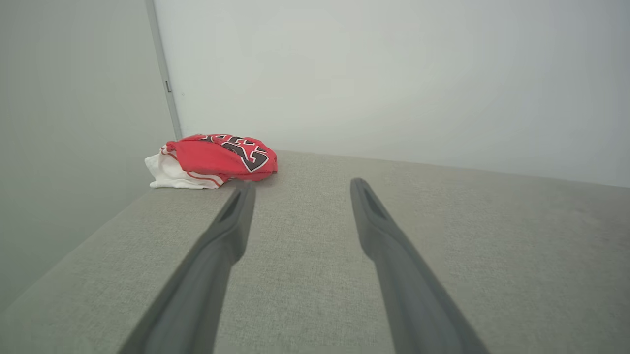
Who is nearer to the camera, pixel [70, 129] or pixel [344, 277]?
Pixel [344, 277].

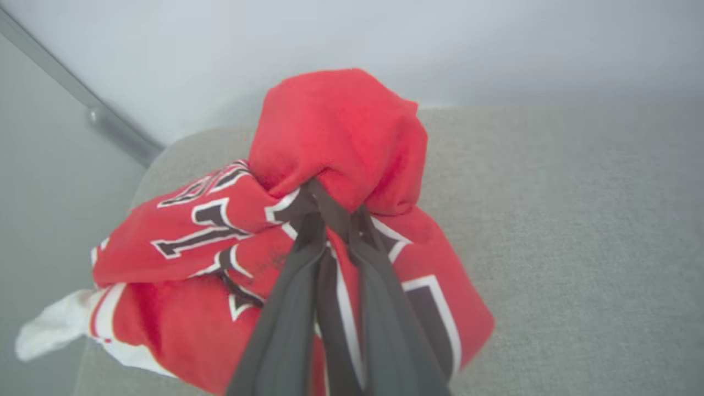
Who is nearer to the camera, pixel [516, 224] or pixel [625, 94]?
Pixel [516, 224].

